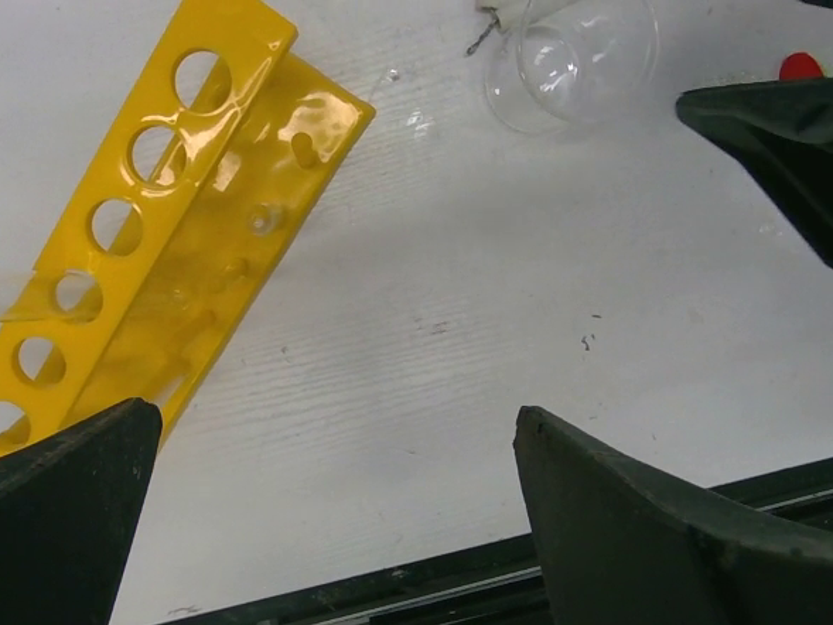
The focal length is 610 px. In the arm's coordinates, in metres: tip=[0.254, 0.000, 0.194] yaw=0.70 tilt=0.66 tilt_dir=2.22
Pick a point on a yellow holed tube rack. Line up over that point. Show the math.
Yellow holed tube rack: pixel (268, 127)
Where the gripper would land: (336, 300)
Gap right in the picture ≈ -0.033 m
Gap up in the picture ≈ 0.087 m
Picture right, in the arm's axes = (cos(yaw), sin(yaw)) = (cos(0.70), sin(0.70)) = (0.765, 0.644)
Picture up, in the arm's axes = (-sin(yaw), cos(yaw)) = (-0.644, 0.765)
Move = gap right × picture right + gap up × picture up = -0.033 × (0.765, 0.644) + 0.087 × (-0.644, 0.765) = (-0.081, 0.045) m
New position = tip + move = (0.254, 0.000) + (-0.081, 0.045) = (0.173, 0.045) m
Length of the move = √((-0.081)² + 0.045²) = 0.093 m
Lined up before the move (within 0.02 m)? 0.093 ≥ 0.02, so no
